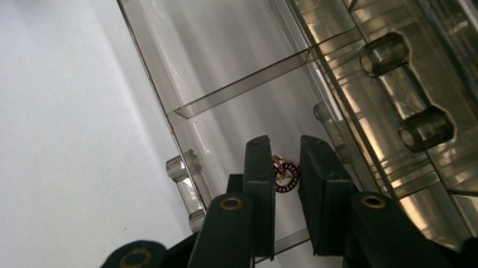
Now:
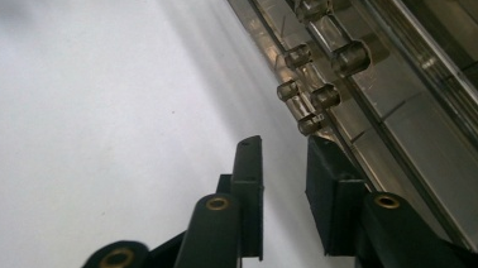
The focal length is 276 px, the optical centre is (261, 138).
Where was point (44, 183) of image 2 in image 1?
[67, 192]
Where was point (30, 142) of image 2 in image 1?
[49, 147]
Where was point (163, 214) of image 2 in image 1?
[188, 230]
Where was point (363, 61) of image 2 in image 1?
[442, 134]
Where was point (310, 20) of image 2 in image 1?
[379, 74]
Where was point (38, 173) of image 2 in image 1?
[60, 181]
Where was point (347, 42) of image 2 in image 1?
[423, 106]
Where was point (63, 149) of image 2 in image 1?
[83, 157]
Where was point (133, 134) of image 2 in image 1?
[155, 143]
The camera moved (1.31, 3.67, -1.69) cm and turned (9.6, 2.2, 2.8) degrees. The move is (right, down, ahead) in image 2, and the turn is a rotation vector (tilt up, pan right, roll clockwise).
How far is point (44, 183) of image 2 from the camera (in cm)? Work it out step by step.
Match in image 1: (67, 192)
Lens distortion: small
Without the rotation = (67, 192) rotated by (-9.6, -2.2, -2.8) degrees = (44, 255)
Parallax in y = 255 - 183 = 72 px
Pixels from centre = 255 - 138 = 117 px
Depth = (focal length * move down - pixels from centre * move ahead) / parallax = (276 * 3.67 - 117 * (-1.69)) / 72 = (1012.92 - (-197.73)) / 72 = 1210.65 / 72 = 16.8 cm
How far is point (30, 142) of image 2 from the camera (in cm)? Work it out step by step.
Match in image 1: (49, 147)
Lens distortion: small
Without the rotation = (49, 147) rotated by (-9.6, -2.2, -2.8) degrees = (28, 206)
Parallax in y = 206 - 142 = 64 px
Pixels from centre = 206 - 138 = 68 px
Depth = (focal length * move down - pixels from centre * move ahead) / parallax = (276 * 3.67 - 68 * (-1.69)) / 64 = (1012.92 - (-114.92)) / 64 = 1127.84 / 64 = 17.6 cm
